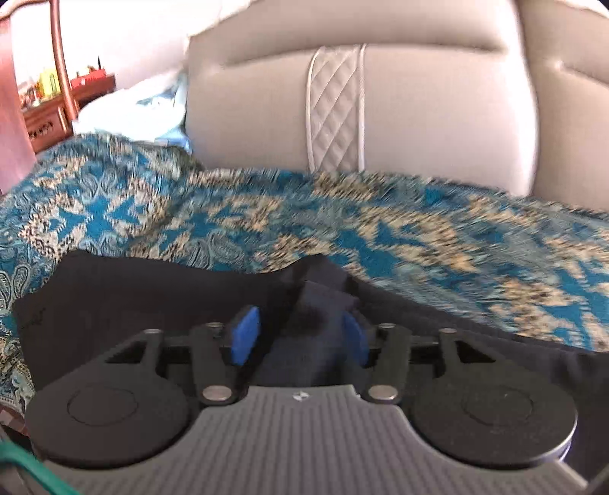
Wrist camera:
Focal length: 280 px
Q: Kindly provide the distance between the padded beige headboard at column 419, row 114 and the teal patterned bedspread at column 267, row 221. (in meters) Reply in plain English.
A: 0.265 m
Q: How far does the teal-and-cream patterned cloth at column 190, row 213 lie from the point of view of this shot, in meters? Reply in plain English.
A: Estimated at 0.415 m.
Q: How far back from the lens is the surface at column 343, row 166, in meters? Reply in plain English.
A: 0.425 m, roughly.
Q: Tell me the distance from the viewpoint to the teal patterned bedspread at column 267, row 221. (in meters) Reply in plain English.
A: The depth is 0.357 m.
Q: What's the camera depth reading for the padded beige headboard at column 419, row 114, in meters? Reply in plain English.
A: Looks like 0.356 m.
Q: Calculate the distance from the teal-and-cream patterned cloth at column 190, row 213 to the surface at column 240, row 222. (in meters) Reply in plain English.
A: Best guess: 0.106 m.
